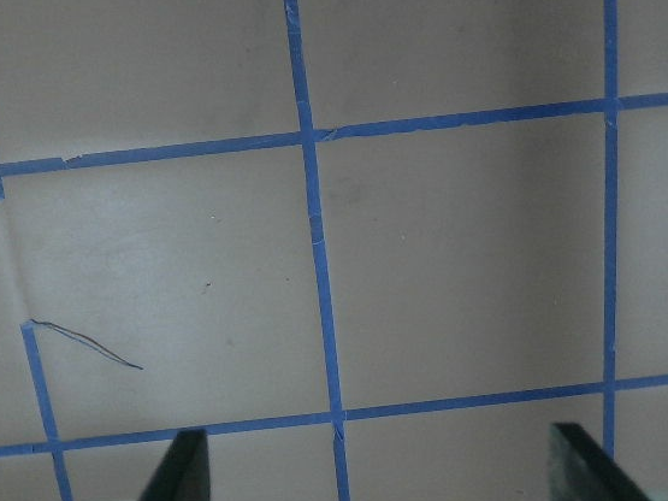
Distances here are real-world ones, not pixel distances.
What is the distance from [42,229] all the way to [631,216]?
47.4 centimetres

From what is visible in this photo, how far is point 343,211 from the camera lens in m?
0.448

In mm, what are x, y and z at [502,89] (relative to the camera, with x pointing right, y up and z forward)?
(130, 124, 428)

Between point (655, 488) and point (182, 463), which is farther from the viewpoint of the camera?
point (655, 488)

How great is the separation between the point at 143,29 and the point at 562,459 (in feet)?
1.311

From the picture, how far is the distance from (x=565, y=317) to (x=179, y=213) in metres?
0.330

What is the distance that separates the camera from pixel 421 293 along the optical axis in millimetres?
466

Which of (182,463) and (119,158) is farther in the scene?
(119,158)

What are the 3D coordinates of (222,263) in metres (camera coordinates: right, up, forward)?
(-0.091, -0.010, 0.455)

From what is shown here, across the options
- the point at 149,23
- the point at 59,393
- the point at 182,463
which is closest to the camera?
the point at 182,463

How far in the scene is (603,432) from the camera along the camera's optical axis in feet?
1.643

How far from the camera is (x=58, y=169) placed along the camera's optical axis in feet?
1.422

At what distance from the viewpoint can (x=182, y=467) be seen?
12.5cm

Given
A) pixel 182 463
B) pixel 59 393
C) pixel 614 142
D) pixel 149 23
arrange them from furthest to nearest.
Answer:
pixel 59 393 → pixel 614 142 → pixel 149 23 → pixel 182 463

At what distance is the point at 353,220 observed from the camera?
1.475 ft

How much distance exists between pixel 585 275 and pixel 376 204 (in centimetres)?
18.5

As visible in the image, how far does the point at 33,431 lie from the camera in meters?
0.486

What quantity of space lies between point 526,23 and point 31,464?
550 mm

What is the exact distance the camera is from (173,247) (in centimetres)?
45.1

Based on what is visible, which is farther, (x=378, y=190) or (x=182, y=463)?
(x=378, y=190)

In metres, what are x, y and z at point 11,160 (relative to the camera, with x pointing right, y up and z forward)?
(-0.250, 0.070, 0.431)

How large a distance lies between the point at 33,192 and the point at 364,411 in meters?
0.325

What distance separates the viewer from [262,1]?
40.9cm
